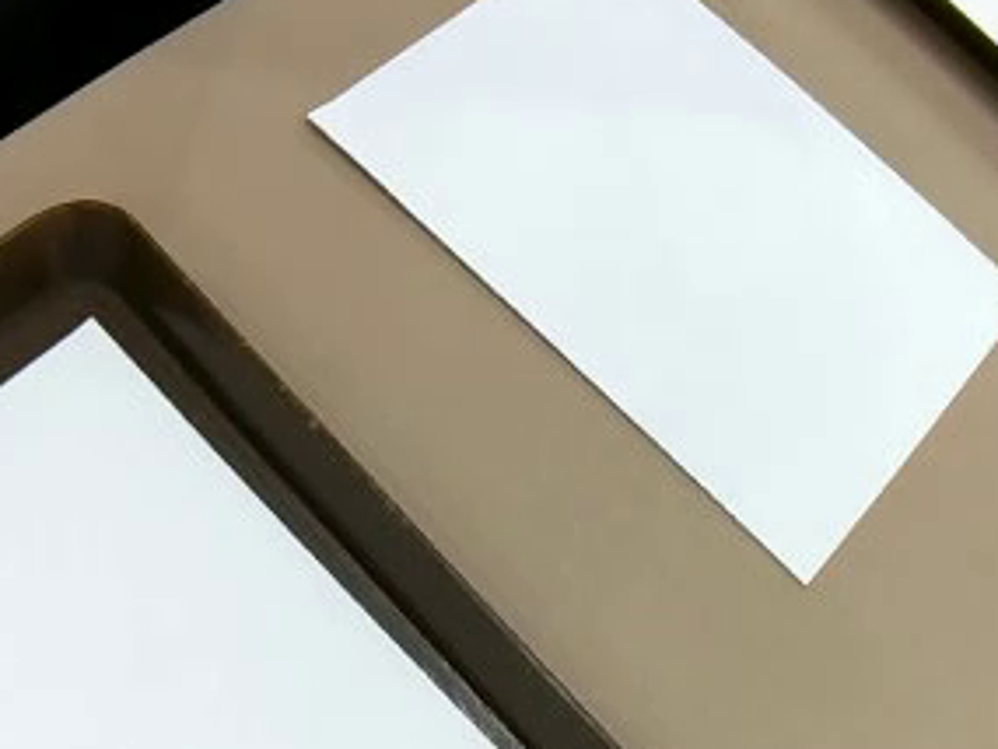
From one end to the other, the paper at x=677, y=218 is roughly 11.6 inches.
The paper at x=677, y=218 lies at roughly 22.2 inches from the camera.
